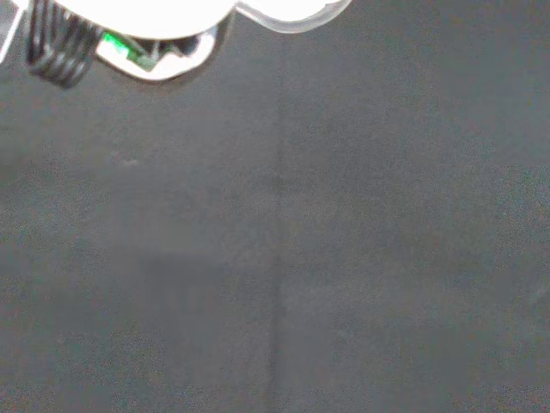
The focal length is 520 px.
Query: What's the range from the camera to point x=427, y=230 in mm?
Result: 389
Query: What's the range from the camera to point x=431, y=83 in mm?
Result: 469
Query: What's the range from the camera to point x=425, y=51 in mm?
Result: 487
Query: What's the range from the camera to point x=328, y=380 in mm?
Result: 312
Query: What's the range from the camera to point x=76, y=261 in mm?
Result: 297
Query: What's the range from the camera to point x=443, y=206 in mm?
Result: 405
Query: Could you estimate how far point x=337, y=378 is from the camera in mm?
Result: 314
